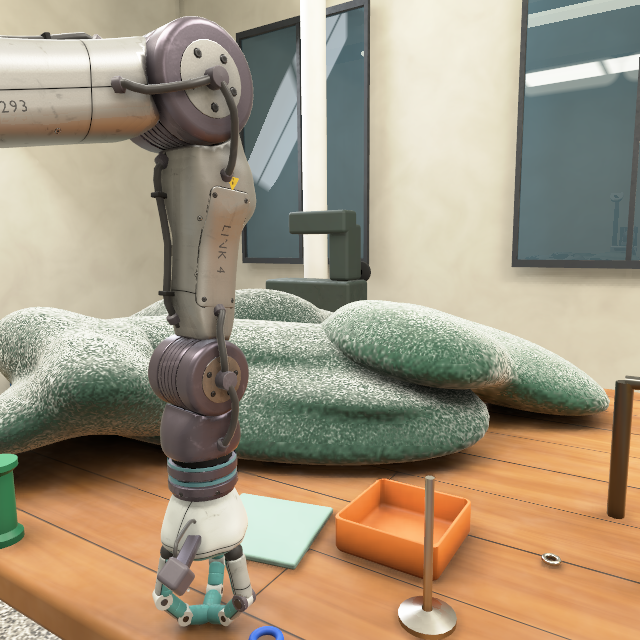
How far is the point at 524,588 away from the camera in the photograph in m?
0.531

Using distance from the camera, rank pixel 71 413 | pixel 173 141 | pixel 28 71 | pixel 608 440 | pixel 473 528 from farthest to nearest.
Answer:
pixel 608 440 > pixel 71 413 > pixel 473 528 > pixel 173 141 > pixel 28 71

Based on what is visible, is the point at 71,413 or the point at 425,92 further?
the point at 425,92

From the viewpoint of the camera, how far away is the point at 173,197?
0.426 meters

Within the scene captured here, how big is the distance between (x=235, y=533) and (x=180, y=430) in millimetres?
103

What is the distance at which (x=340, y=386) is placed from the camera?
861 mm

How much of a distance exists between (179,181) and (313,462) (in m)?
0.494

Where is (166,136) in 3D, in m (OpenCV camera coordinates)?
(-0.116, -0.139, 0.409)

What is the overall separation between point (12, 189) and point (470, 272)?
3.343 m

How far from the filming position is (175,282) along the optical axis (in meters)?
0.439

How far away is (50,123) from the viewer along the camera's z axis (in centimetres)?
33.3

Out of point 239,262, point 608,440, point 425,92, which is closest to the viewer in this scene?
point 608,440

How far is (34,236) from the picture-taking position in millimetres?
4031

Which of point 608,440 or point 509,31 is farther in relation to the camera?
point 509,31

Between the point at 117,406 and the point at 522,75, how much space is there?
356.8 cm

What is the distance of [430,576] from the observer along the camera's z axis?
47.9cm

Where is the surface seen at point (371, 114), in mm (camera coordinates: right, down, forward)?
(396, -1579, 4150)

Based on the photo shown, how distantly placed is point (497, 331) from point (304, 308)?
1.505 feet

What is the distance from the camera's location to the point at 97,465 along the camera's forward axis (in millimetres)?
837

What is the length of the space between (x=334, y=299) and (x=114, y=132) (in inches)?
97.06

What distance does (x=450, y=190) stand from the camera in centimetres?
389.6

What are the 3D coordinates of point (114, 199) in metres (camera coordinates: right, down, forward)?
(-1.747, -1.025, 4.592)

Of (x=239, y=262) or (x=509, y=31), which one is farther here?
(x=239, y=262)
